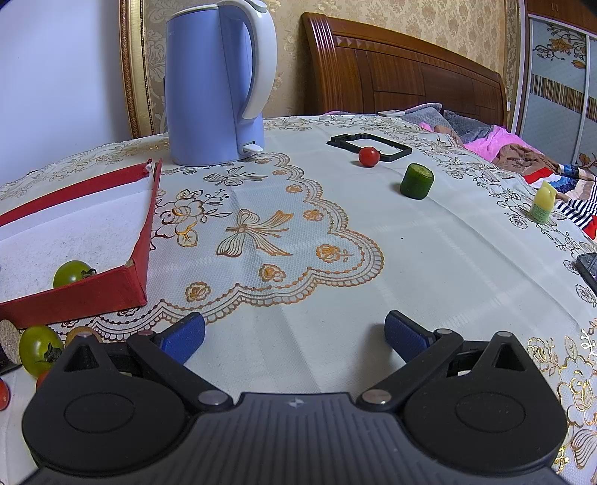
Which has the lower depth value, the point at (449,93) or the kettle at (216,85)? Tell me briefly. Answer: The closer one is the kettle at (216,85).
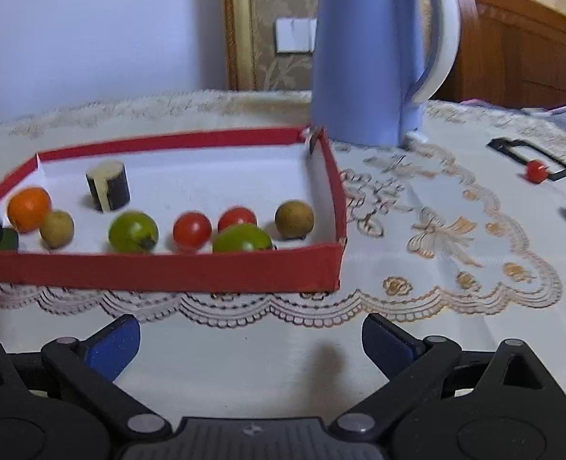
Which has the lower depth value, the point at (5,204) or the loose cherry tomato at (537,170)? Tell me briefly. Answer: The closer one is the point at (5,204).
